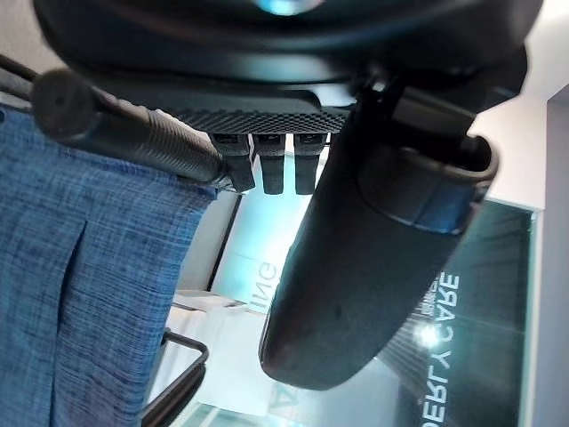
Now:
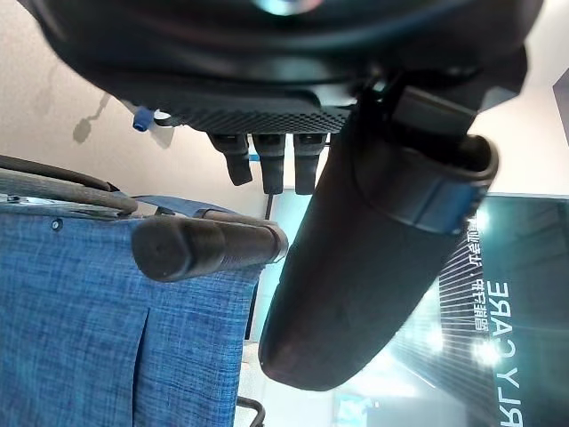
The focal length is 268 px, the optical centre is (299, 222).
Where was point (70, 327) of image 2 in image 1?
[1, 229]
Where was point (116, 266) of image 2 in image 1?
[55, 172]
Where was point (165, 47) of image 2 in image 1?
on the gripper
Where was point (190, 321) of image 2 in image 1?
[128, 239]
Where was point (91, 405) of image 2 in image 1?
[15, 310]
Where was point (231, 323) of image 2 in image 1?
[170, 246]
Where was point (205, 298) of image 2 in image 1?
[147, 218]
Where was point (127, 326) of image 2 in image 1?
[60, 236]
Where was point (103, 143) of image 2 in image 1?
hidden
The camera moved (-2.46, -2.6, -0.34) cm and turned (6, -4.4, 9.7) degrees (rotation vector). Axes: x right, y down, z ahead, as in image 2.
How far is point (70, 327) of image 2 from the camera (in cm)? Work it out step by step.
Match in image 1: (1, 229)
Lens distortion: too large to triangulate
Depth by eye ~ 26.3 cm
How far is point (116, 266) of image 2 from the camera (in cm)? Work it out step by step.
Match in image 1: (55, 172)
Lens distortion: small
Without the rotation = (55, 172) rotated by (-6, 4.4, -9.7) degrees = (89, 240)
Parallax in x = 89 - 116 = -27 px
Pixels from centre = 89 - 299 = -210 px
Depth = (focal length * move right - pixels from centre * move ahead) / parallax = (268 * (-2.46) - (-210) * (-0.34)) / (-27) = (-659.28 - 71.4) / (-27) = -730.68 / (-27) = 27.1 cm
